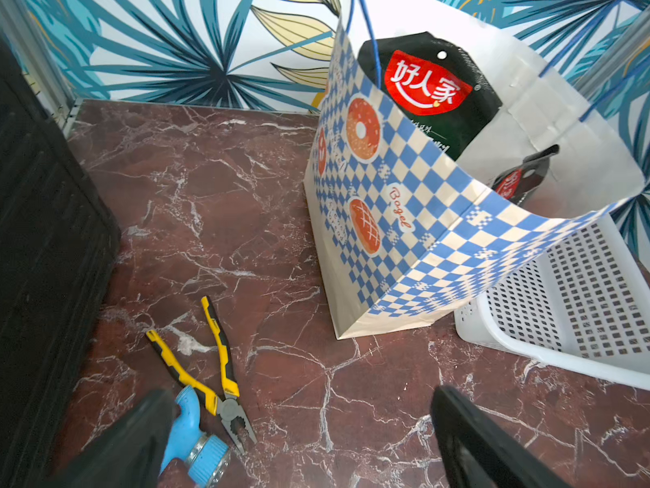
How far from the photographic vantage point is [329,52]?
55.6 cm

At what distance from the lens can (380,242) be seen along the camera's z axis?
248mm

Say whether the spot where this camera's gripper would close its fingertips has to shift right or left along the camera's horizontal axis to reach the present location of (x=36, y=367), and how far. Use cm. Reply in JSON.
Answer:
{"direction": "left", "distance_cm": 23.9}

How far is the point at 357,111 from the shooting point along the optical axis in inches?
9.08

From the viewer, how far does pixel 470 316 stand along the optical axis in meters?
0.385

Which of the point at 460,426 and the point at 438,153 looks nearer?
the point at 460,426

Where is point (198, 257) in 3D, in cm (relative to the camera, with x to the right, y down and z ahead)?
(-18.8, 1.9, 39.0)

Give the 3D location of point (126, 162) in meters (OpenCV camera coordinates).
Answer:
(-0.340, -0.129, 0.438)

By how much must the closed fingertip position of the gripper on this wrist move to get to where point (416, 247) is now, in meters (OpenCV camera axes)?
(0.076, -0.048, 0.117)

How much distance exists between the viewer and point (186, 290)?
362 millimetres

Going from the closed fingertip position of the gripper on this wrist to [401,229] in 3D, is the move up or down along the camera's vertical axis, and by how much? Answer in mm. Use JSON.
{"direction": "up", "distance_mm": 61}

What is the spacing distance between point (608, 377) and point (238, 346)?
42.8 cm

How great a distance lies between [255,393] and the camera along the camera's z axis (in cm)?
32.5

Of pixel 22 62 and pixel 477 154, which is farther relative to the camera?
pixel 22 62

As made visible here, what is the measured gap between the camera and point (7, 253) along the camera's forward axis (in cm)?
17.9

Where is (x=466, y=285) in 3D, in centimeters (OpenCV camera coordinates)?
(12.1, 3.4, 25.0)

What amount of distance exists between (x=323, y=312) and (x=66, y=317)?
295mm

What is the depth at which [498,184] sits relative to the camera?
280mm

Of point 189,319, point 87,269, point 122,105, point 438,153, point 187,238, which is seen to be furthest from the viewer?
point 122,105

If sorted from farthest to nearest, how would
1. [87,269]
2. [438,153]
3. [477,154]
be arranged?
[477,154], [87,269], [438,153]

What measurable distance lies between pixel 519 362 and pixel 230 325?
0.428m

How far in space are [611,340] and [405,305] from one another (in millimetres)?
372

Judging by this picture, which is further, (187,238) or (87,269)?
(187,238)

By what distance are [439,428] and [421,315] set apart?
0.814 ft

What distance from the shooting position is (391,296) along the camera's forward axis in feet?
0.860

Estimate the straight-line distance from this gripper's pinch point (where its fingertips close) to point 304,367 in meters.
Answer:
0.279

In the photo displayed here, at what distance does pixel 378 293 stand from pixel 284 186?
0.975 ft
